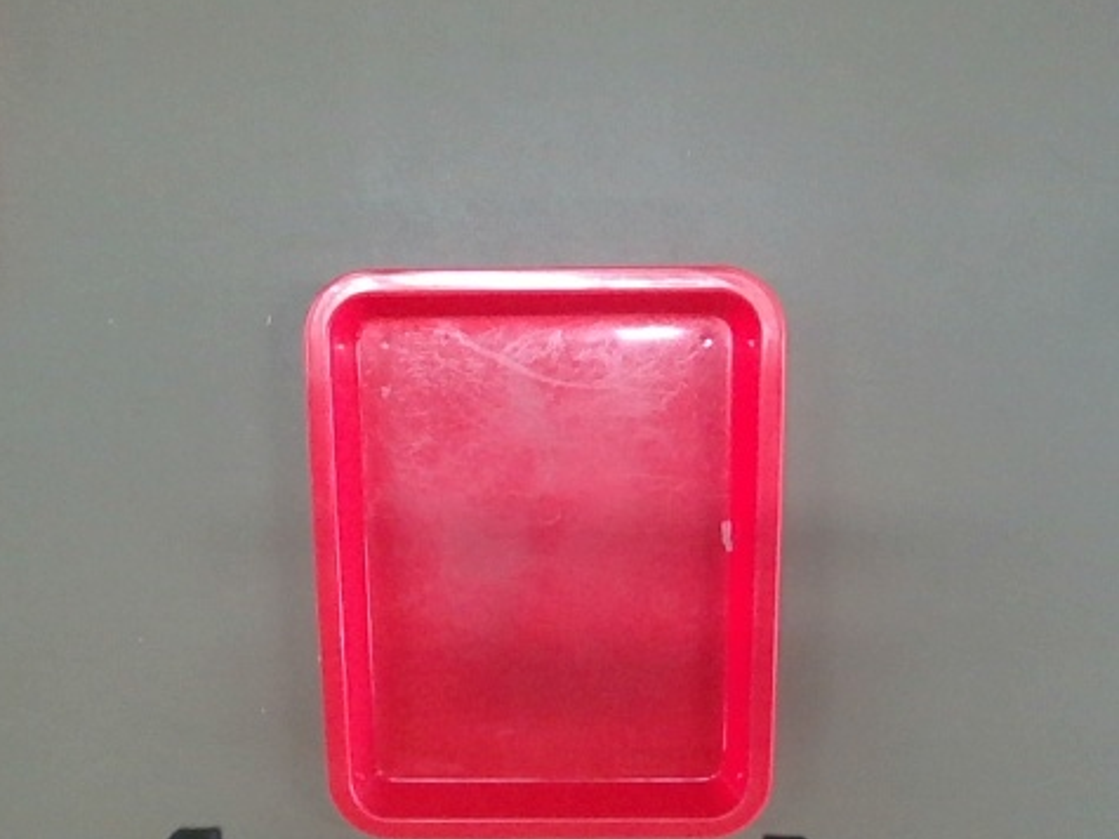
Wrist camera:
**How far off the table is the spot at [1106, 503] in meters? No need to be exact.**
0.00 m

